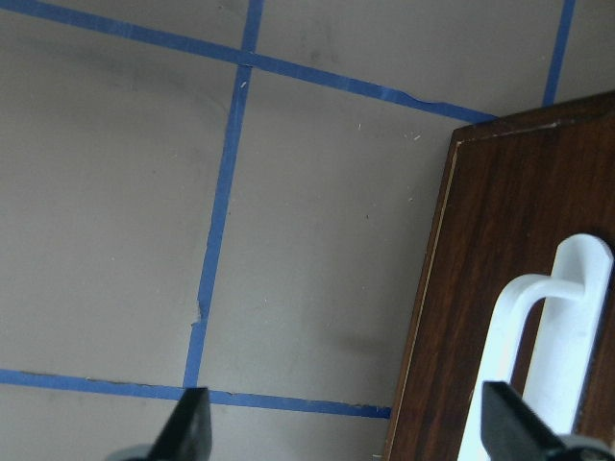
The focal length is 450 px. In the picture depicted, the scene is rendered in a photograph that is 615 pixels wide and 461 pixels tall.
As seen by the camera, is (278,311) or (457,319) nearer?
(457,319)

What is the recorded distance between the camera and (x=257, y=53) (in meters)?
0.309

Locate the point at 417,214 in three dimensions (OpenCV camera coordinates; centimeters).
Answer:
(8.4, -1.4, 34.6)

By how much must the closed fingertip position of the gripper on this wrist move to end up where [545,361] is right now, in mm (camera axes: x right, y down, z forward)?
(93, 0, 38)

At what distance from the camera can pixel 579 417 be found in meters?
0.184

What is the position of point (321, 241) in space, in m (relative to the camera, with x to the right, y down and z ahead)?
(0.009, 0.007, 0.333)

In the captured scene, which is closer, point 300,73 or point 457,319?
point 457,319

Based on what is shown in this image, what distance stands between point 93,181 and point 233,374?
0.552 ft

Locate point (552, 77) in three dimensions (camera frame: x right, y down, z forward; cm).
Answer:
(19.5, -12.4, 35.6)

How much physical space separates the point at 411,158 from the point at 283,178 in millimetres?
99

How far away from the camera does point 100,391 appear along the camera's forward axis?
31.4cm

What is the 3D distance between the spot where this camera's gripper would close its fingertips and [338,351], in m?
0.189

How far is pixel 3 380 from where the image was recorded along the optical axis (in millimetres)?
301

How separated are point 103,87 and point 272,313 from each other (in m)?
0.193

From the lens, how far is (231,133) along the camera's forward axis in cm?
31.2

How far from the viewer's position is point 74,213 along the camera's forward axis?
0.298 meters

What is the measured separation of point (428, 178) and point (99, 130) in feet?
0.778

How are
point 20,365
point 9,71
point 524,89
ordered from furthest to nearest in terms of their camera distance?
1. point 524,89
2. point 20,365
3. point 9,71

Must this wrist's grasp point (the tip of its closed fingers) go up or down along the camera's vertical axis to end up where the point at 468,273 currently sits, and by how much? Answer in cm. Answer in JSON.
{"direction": "up", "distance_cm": 3.1}

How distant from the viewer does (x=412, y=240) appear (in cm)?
34.7

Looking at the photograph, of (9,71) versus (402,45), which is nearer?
(9,71)

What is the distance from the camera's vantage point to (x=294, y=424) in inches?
13.60

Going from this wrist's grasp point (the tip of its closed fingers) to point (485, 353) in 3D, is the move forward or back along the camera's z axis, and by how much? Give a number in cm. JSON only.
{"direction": "forward", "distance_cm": 3.4}

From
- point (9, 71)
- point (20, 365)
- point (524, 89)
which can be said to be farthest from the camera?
point (524, 89)

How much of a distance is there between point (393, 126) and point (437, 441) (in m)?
0.220

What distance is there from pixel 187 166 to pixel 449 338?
0.695ft

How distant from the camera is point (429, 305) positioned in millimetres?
330
